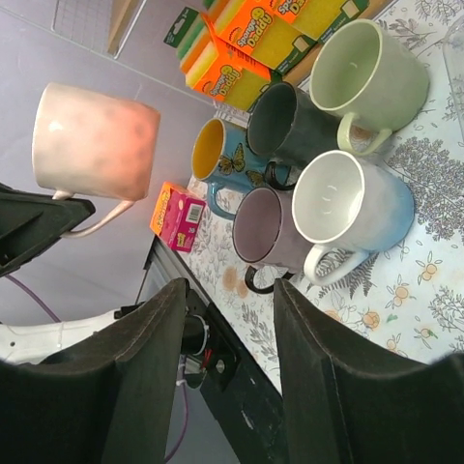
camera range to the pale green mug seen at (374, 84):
0.336m
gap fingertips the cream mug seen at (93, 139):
0.198m
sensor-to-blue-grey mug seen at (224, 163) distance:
0.478m
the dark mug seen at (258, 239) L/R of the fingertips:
Right
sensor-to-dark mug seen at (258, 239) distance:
0.456m
